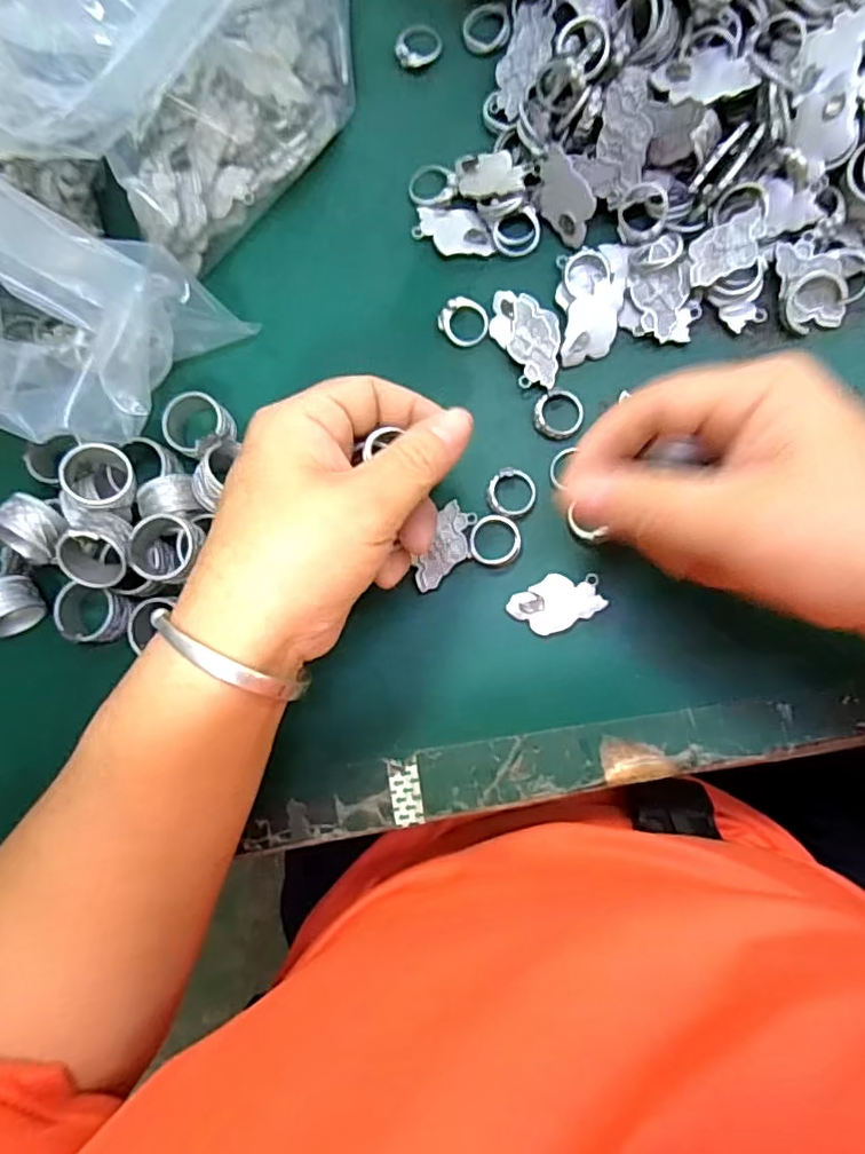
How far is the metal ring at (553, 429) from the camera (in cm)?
28.4
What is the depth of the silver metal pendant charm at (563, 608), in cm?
27.5
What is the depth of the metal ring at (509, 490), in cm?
28.2
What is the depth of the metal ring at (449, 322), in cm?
29.3
